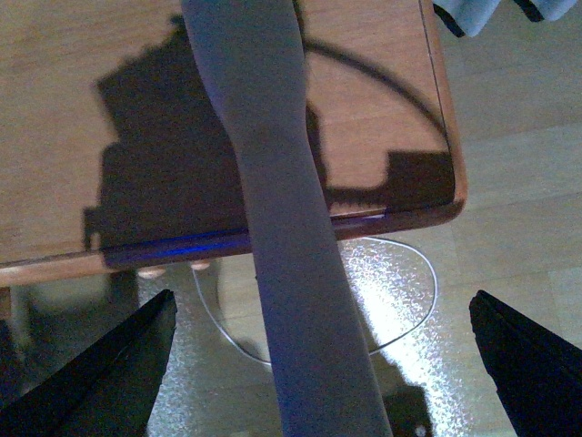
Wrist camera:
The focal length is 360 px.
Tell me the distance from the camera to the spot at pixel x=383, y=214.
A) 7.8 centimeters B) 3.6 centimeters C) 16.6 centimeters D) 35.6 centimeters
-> C
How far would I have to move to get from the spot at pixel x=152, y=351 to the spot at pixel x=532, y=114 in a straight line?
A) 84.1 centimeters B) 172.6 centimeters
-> A
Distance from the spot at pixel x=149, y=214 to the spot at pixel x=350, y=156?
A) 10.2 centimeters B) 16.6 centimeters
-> A
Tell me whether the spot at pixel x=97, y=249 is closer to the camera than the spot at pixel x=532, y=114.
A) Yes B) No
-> A
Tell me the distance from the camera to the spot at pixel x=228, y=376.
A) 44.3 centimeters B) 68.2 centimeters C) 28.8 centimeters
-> B
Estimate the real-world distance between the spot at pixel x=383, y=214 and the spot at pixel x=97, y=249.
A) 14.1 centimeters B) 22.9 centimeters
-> A
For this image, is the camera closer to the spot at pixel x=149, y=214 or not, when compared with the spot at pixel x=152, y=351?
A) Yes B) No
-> B
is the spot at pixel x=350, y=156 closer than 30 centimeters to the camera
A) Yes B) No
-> A
